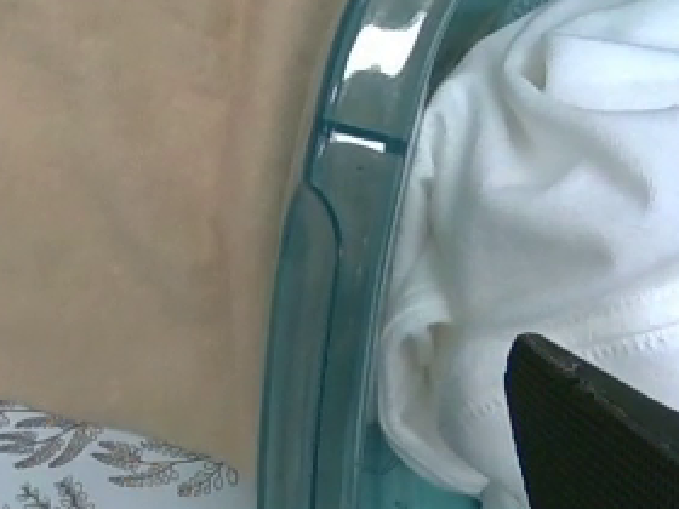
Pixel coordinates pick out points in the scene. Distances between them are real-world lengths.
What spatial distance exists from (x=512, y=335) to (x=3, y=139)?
0.445ft

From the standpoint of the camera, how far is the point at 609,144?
17.2 cm

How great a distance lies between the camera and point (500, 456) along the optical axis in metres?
0.195

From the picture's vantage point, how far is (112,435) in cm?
24.6

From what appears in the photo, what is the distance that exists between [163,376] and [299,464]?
8.5 cm

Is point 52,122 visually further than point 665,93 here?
Yes

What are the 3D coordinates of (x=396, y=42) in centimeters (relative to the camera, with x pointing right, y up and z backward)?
(0.9, 3.6, -16.1)

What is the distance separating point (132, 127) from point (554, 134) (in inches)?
4.29

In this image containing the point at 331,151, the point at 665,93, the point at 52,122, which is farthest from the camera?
the point at 52,122

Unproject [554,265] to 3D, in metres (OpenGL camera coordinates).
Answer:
(0.039, -0.002, -0.179)

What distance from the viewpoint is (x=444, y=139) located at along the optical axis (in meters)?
0.200

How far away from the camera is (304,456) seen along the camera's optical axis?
170 mm

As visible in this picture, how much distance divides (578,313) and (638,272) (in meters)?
0.015

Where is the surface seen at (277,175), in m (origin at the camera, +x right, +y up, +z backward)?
(-0.016, 0.020, -0.243)

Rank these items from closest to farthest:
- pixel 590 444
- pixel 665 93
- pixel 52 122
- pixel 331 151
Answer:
pixel 590 444 → pixel 331 151 → pixel 665 93 → pixel 52 122

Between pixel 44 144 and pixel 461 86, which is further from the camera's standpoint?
pixel 44 144

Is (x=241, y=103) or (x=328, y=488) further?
(x=241, y=103)

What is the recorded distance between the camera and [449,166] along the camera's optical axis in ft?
0.651

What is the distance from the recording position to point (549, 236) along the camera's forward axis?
17.7 centimetres

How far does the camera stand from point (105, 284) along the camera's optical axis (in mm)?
242

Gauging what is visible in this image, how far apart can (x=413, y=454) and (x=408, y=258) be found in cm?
4.9

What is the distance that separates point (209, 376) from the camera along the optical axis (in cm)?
24.7

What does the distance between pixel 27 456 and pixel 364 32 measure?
0.495 feet
